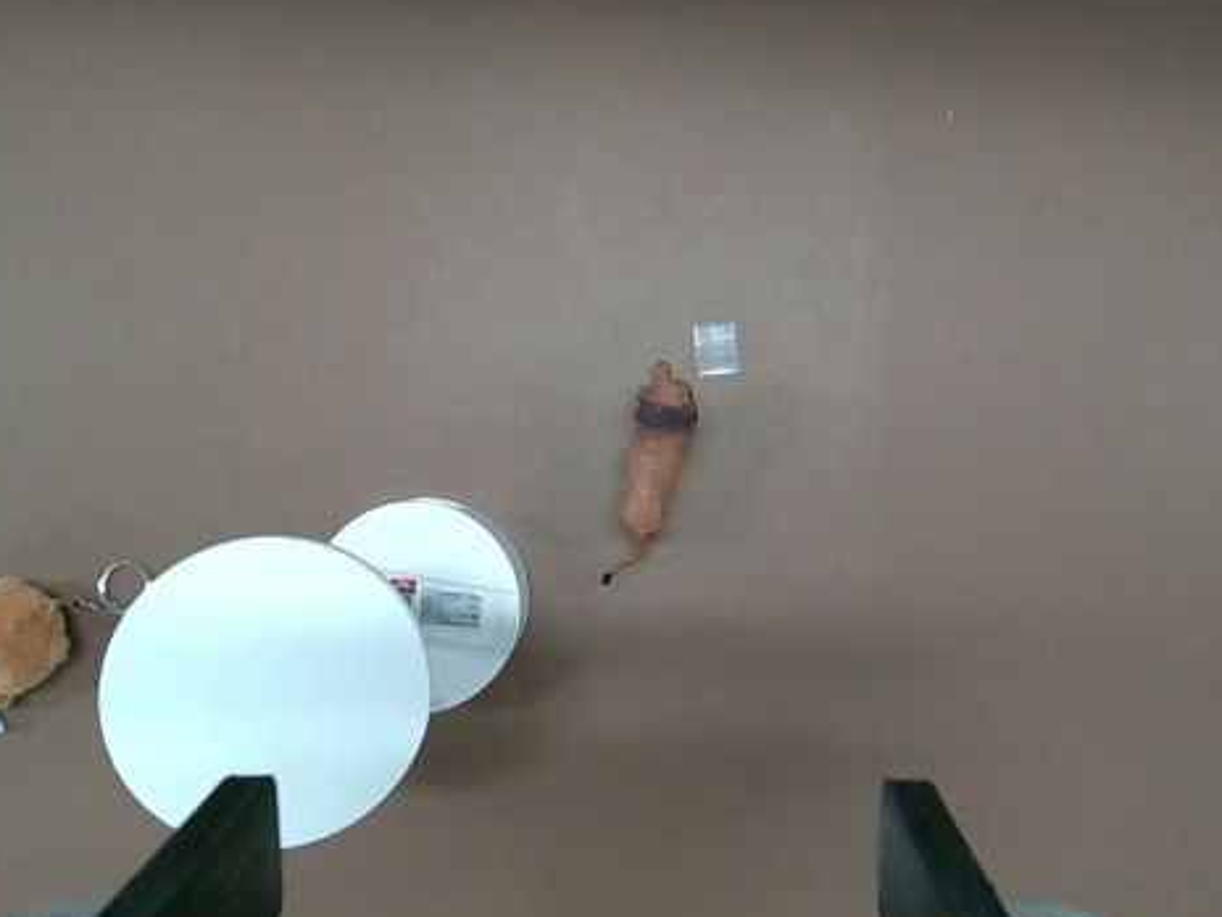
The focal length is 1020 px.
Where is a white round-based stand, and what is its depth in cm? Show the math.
Position in the image: (267, 657)
Endpoints: (105, 655), (425, 720)
Size in pixels = sqrt((425 - 105)^2 + (720 - 655)^2) = 327 px
Real size: about 11.7 cm
Distance = focal length * real size / size in pixels = 1020 * 11.7 / 327 = 36.5 cm
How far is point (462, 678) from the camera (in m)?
0.564
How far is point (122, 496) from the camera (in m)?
0.595
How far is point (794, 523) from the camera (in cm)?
59.6
